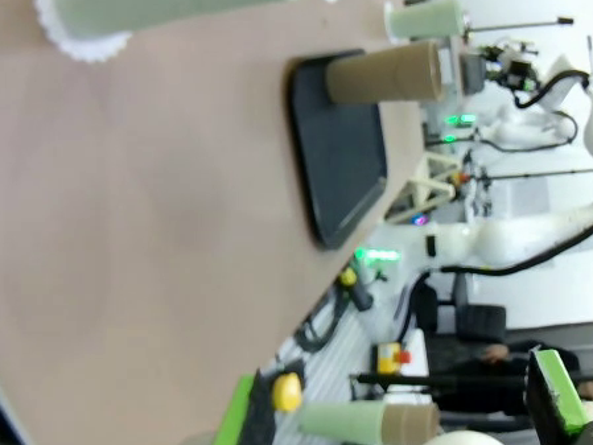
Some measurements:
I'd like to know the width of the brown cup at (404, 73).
61 mm

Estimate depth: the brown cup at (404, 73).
556 mm

